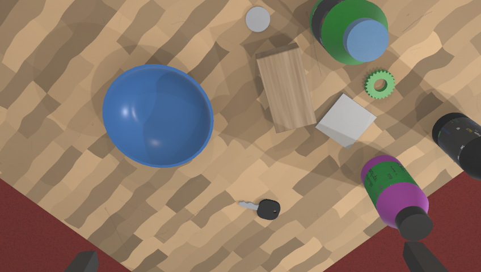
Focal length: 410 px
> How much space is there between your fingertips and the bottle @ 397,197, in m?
Close to 0.312 m.
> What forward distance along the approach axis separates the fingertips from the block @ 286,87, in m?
Approx. 0.293 m.
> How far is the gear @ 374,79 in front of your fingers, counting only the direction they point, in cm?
It's 31.0 cm.
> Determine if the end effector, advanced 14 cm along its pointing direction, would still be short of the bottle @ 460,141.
Yes
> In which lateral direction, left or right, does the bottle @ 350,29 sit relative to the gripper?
Right for the bottle @ 350,29.
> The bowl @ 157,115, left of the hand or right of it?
Going by the photo, left.
